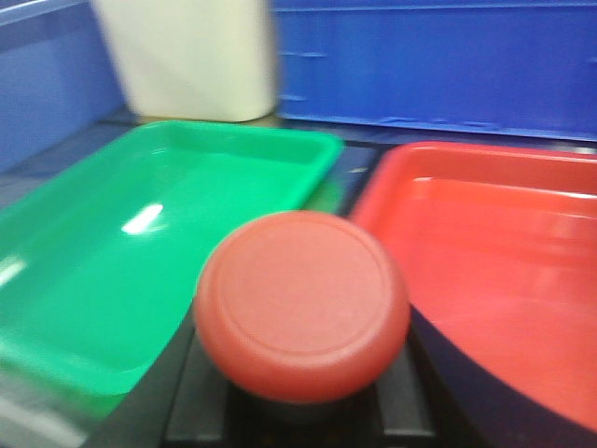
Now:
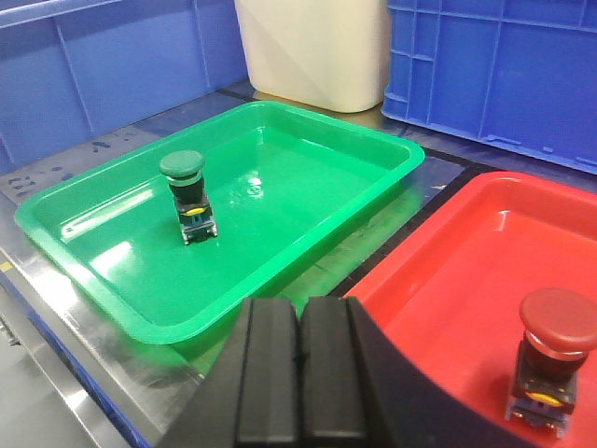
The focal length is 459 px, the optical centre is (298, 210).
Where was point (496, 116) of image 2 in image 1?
[390, 98]
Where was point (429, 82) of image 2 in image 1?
[322, 77]
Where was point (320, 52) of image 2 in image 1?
[207, 63]
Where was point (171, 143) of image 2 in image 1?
[64, 181]
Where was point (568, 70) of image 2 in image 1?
[446, 44]
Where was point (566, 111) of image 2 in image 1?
[450, 82]
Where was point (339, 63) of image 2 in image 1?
[229, 72]
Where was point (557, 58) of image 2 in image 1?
[434, 35]
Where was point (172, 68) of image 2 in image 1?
[41, 104]
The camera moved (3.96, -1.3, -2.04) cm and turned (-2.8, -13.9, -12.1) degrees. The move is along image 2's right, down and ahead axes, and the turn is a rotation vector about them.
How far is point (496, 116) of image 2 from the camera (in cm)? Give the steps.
In image 1: (390, 98)
Lens distortion: small
Without the rotation = (390, 98) rotated by (2.8, 13.9, 12.1) degrees = (543, 99)
Shift in x = 543 - 496 = 47 px
Pixels from centre = 543 - 298 = 245 px
Depth = (focal length * move right - pixels from centre * move ahead) / shift = (459 * 3.96 - 245 * (-2.04)) / 47 = (1817.64 - (-499.8)) / 47 = 2317.44 / 47 = 49.3 cm
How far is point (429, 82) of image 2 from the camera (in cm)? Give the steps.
In image 1: (322, 77)
Lens distortion: small
Without the rotation = (322, 77) rotated by (2.8, 13.9, 12.1) degrees = (470, 66)
Shift in x = 470 - 429 = 41 px
Pixels from centre = 470 - 298 = 172 px
Depth = (focal length * move right - pixels from centre * move ahead) / shift = (459 * 3.96 - 172 * (-2.04)) / 41 = (1817.64 - (-350.88)) / 41 = 2168.52 / 41 = 52.9 cm
